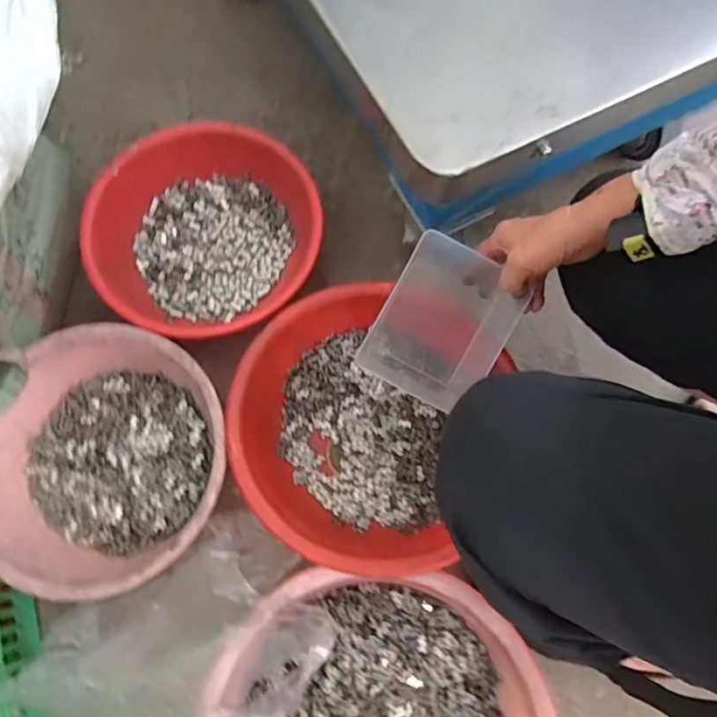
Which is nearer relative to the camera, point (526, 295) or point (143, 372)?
point (526, 295)

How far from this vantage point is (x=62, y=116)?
836mm

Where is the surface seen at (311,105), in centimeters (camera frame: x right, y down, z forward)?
(-7.4, -39.8, 85.2)

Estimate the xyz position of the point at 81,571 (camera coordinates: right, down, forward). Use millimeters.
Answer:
(-318, 245, 609)

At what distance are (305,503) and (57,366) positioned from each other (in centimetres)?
36.0

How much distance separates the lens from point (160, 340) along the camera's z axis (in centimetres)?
64.0

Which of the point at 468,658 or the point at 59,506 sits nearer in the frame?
the point at 468,658

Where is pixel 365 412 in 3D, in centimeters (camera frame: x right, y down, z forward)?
(1.0, 7.0, 70.2)

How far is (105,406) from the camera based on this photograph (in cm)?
69.0

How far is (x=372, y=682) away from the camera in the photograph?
0.57 m

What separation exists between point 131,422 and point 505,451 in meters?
0.51

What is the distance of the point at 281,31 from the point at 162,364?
0.60m

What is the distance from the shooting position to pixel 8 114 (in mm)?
473

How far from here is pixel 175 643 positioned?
20.35 inches

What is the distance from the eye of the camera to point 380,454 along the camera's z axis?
0.68 m

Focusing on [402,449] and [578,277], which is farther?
[402,449]

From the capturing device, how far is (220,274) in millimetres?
762

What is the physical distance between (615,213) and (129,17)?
0.90 metres

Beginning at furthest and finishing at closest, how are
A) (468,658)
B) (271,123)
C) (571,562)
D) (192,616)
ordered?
1. (271,123)
2. (468,658)
3. (192,616)
4. (571,562)

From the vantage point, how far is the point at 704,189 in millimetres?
384

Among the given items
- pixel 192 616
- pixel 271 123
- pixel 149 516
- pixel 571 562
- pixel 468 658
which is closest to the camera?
pixel 571 562

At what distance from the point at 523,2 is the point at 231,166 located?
51.8cm

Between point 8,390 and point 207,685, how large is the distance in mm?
330
